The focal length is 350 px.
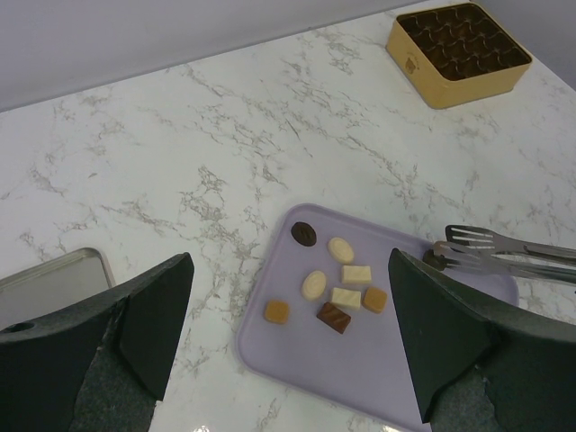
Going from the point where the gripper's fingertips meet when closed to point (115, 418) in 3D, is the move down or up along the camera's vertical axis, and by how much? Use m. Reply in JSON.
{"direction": "down", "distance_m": 0.031}

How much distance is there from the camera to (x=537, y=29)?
701mm

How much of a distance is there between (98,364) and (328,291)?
364 mm

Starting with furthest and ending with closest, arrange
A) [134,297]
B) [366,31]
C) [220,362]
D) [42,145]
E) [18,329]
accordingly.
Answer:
[366,31], [42,145], [220,362], [134,297], [18,329]

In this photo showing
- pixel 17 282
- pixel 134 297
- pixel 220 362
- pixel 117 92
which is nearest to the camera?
pixel 134 297

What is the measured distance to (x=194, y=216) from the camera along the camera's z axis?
46.8 centimetres

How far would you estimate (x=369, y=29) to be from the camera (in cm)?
68.3

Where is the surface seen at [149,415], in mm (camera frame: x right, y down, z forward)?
(-43, 60, 106)

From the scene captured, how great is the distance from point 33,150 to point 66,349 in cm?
56.0

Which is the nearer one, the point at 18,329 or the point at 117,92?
the point at 18,329

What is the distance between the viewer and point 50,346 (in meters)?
0.062

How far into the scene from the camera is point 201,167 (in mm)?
505

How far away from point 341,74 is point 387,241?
0.323 metres

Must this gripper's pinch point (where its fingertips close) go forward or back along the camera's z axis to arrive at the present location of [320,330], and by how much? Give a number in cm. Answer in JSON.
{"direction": "forward", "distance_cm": 25.6}

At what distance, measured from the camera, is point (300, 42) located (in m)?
0.651

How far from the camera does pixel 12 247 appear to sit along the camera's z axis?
0.432 m

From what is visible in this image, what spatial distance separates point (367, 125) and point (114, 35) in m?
0.421

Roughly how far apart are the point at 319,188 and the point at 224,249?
0.519 feet

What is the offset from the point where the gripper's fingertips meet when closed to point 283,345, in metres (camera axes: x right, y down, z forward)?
(-0.009, 0.125, 0.245)

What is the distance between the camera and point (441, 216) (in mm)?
491

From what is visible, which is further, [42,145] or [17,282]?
[42,145]

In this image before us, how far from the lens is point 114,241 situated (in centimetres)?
44.4

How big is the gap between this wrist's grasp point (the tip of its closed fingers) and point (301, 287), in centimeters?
28.6

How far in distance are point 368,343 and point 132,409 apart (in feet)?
1.136

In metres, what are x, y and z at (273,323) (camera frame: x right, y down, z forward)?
(-0.023, 0.123, 0.404)

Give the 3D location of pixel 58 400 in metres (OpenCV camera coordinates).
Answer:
(-0.044, 0.034, 0.065)

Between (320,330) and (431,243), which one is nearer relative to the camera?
(320,330)
